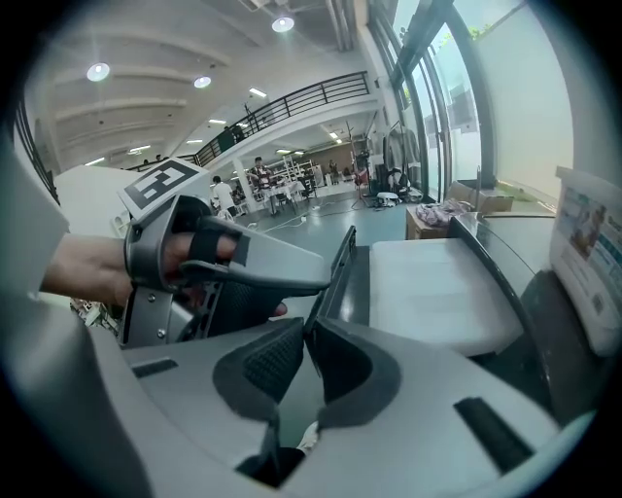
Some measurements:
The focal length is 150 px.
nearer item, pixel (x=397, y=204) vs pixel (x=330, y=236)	Pixel (x=330, y=236).
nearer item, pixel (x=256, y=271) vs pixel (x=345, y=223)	Pixel (x=256, y=271).
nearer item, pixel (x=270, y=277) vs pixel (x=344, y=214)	Pixel (x=270, y=277).
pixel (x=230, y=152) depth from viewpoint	4.50 meters.
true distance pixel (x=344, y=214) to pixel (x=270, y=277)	2.83 meters.
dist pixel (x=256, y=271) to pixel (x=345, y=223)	2.43 meters.
